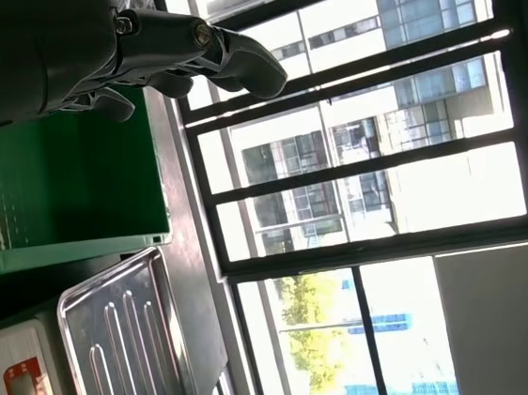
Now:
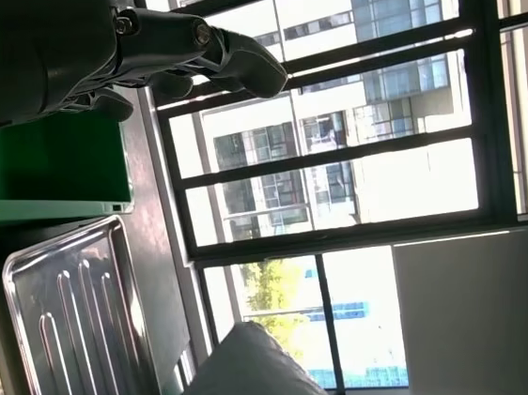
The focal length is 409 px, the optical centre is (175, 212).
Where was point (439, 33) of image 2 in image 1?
[473, 35]
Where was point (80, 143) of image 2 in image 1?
[119, 176]
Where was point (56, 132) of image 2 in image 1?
[96, 167]
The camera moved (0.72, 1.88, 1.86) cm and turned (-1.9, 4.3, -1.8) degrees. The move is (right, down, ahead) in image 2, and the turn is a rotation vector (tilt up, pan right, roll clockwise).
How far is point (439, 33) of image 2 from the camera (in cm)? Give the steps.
Same point in image 1: (473, 35)
Lens distortion: small
Without the rotation = (473, 35) rotated by (1.9, -4.3, 1.8) degrees = (437, 37)
Parallax in y = 37 − 33 = 4 px, too small to triangulate
Depth by eye ≈ 266.0 cm
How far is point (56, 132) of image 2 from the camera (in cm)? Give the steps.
Same point in image 1: (96, 167)
Lens distortion: small
Without the rotation = (96, 167) rotated by (1.9, -4.3, 1.8) degrees = (65, 149)
Parallax in y = 149 − 132 = 17 px
Pixels from centre = 149 − 212 = -63 px
Depth = (focal length × move down − pixels from centre × move ahead) ÷ parallax = (409 × 1.88 − (-63) × 1.86) ÷ 17 = (768.92 − (-117.18)) ÷ 17 = 886.1 ÷ 17 = 52.1 cm
